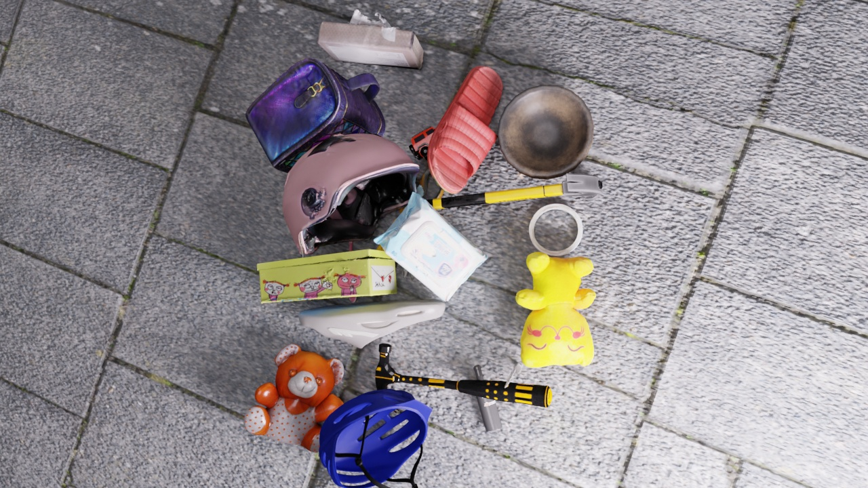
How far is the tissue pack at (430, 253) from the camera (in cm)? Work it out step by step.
Edges: (396, 218), (466, 281)
True size across the line of sight ≈ 16.2 cm
Apparent size = sqrt((466 - 396)^2 + (281 - 218)^2) = 94 px
Focal length ≈ 620 px
Depth = focal length * true size / apparent size = 620 * 16.2 / 94 = 106.9 cm
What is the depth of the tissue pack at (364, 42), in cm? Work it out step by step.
Edges: (318, 38), (423, 49)
True size across the line of sight ≈ 19.4 cm
Apparent size = sqrt((423 - 318)^2 + (49 - 38)^2) = 106 px
Depth = focal length * true size / apparent size = 620 * 19.4 / 106 = 113.5 cm
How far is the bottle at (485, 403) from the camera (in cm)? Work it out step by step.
Edges: (476, 364), (495, 430)
True size across the line of sight ≈ 12.0 cm
Apparent size = sqrt((495 - 476)^2 + (430 - 364)^2) = 69 px
Depth = focal length * true size / apparent size = 620 * 12.0 / 69 = 107.8 cm
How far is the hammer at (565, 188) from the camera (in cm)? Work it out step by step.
Edges: (431, 200), (603, 185)
True size across the line of sight ≈ 29.4 cm
Apparent size = sqrt((603 - 431)^2 + (200 - 185)^2) = 173 px
Depth = focal length * true size / apparent size = 620 * 29.4 / 173 = 105.4 cm
